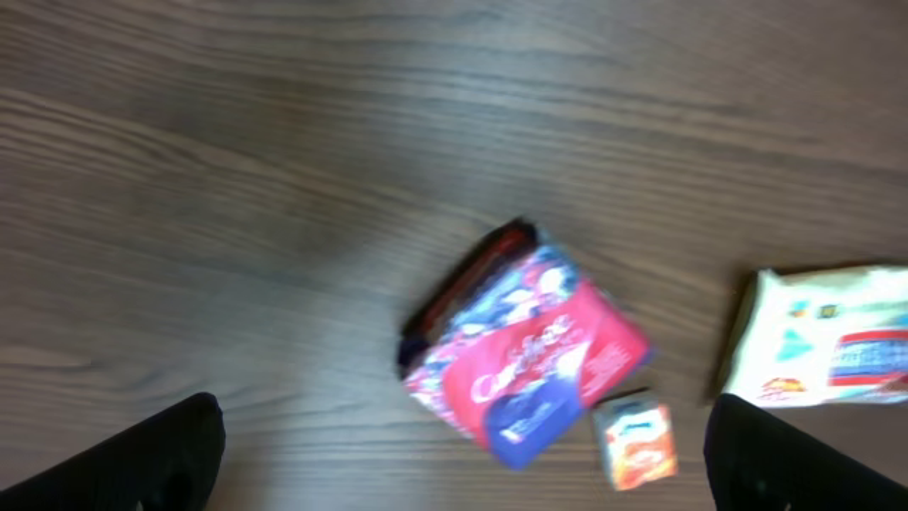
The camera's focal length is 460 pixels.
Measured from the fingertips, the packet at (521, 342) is 18 cm away.
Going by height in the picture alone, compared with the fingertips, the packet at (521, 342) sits higher.
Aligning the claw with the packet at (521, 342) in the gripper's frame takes 4 cm to the right and 9 cm down.
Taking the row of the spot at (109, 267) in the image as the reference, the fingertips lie below it.
